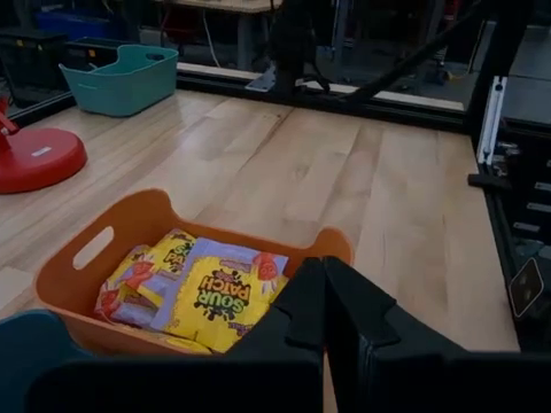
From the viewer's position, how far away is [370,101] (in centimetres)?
73.4

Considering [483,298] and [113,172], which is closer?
[483,298]

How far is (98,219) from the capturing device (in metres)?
0.301

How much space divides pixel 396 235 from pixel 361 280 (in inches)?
14.20

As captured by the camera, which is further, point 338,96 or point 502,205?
point 338,96

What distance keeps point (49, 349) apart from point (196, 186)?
29.1 centimetres

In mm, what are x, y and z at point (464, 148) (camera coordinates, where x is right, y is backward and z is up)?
(323, -628, 99)

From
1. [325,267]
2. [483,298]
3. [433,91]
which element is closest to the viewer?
[325,267]

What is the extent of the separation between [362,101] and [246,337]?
712mm

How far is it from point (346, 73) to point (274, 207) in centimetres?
266.7

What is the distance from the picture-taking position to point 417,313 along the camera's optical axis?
0.334 m

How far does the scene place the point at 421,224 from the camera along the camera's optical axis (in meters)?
0.447

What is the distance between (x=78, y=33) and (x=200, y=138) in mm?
3040

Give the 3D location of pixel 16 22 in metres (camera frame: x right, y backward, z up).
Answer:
(-2.164, -3.125, 1.540)

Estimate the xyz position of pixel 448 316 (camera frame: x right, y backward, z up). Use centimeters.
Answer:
(15.7, -33.3, -10.0)

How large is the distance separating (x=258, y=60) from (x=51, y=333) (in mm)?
3311

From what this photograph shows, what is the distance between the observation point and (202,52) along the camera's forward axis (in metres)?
3.561

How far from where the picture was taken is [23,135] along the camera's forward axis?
532 millimetres

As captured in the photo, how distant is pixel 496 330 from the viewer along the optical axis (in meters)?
0.321

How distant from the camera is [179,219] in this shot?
1.152 ft

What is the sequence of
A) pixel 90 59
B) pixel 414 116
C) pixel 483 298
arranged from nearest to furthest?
pixel 483 298 → pixel 414 116 → pixel 90 59

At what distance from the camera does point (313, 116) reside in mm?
716

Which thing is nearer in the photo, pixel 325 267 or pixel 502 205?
pixel 325 267
